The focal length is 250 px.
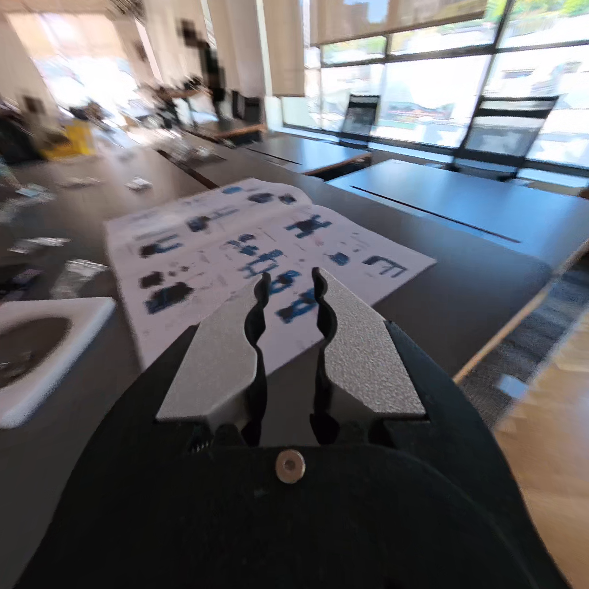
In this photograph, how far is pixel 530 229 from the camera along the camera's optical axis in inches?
39.79

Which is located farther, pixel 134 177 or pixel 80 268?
pixel 134 177

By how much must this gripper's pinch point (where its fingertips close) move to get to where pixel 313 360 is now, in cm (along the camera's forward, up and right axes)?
(3.5, -6.3, 1.6)

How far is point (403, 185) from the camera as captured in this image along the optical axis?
145.6 cm

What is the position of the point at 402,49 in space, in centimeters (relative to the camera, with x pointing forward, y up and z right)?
(283.3, 281.2, 123.3)

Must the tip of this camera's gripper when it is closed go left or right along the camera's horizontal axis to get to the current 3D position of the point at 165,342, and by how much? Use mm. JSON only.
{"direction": "left", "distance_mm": 108}

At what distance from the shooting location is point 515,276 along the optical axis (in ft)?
0.785

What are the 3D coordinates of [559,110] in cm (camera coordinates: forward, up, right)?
(211.0, 156.8, 226.5)

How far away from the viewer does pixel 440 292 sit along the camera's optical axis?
0.231 meters

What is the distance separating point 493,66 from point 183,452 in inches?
143.31

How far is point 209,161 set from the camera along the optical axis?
65.9 centimetres

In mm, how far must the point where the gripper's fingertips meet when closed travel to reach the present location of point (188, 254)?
205

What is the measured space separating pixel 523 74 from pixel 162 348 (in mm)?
3521

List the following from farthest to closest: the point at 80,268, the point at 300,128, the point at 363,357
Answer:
the point at 300,128 → the point at 80,268 → the point at 363,357

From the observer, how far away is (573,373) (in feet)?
3.965

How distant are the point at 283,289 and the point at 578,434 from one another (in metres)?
1.514

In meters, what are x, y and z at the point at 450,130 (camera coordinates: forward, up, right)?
(2.811, 1.869, 1.771)

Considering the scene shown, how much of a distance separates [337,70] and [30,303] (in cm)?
477.1

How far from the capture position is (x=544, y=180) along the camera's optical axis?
212.6cm

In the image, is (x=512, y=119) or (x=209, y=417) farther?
(x=512, y=119)

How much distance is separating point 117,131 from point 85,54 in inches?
122.31

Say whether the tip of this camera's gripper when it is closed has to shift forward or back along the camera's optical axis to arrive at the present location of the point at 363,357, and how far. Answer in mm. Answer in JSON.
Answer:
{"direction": "back", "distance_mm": 73}

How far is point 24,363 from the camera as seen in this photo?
0.204 meters

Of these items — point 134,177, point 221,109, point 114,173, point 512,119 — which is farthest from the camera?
point 221,109

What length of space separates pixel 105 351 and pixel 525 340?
1873 millimetres

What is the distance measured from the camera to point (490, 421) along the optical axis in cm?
108.2

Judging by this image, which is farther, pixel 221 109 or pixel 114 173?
pixel 221 109
